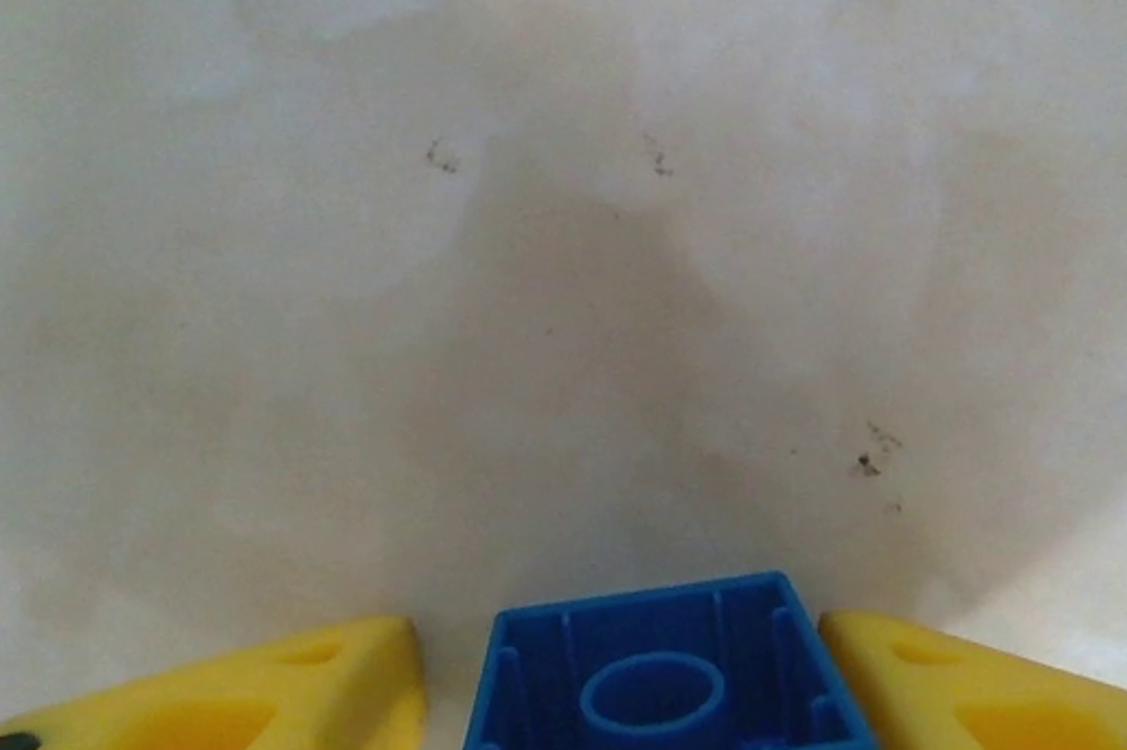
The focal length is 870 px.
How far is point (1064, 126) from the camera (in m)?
0.087
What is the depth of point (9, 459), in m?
0.090
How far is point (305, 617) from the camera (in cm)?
9.3
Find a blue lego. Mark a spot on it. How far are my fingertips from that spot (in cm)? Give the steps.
Where the fingertips would meet: at (613, 648), depth ~ 9.4 cm
Blue lego: at (652, 737), depth ~ 7.0 cm
Forward = object depth - fingertip depth = 7.0 - 9.4 = -2.4 cm
Right of the fingertips ~ 0.3 cm
Down from the fingertips ~ -0.1 cm
Distance = sqrt(forward**2 + right**2 + down**2) = sqrt((-2.4)**2 + 0.3**2 + (-0.1)**2) = 2.4 cm
